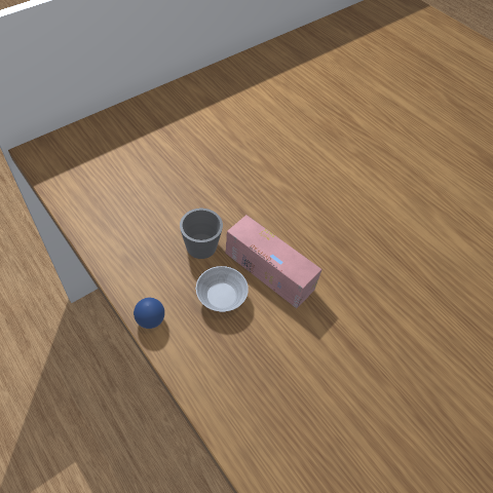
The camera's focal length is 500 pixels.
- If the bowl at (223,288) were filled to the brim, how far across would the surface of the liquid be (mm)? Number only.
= 83
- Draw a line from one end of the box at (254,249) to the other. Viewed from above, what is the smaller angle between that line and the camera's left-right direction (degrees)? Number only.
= 41
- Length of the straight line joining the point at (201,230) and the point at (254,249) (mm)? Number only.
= 129
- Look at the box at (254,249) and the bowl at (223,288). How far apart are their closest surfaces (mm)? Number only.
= 28
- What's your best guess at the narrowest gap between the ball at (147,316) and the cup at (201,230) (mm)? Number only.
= 113
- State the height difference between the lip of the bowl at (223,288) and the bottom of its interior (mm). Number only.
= 23
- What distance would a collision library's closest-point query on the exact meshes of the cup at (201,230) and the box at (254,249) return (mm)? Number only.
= 9
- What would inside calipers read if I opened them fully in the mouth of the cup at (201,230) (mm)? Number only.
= 65
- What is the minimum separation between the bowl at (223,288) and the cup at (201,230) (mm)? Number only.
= 36
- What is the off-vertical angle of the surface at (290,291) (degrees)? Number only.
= 0
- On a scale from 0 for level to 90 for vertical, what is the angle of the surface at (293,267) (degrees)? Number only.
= 0
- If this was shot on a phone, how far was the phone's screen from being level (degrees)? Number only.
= 35
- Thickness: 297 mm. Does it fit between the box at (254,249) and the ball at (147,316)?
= No.
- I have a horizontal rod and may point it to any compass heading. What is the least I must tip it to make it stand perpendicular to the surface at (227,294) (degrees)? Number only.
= 90
